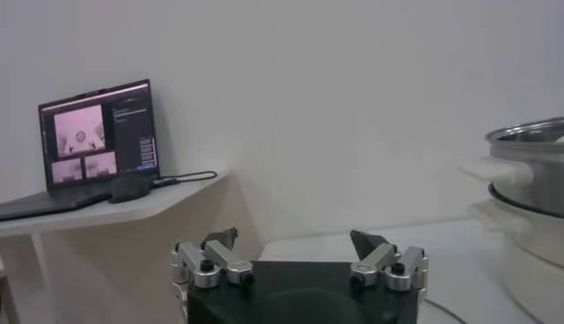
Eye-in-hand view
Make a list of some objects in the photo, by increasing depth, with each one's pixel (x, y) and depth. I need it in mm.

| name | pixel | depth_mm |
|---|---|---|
| white electric steamer pot | [523, 170] | 305 |
| black computer mouse | [126, 187] | 511 |
| black cable | [162, 181] | 605 |
| black laptop | [89, 140] | 781 |

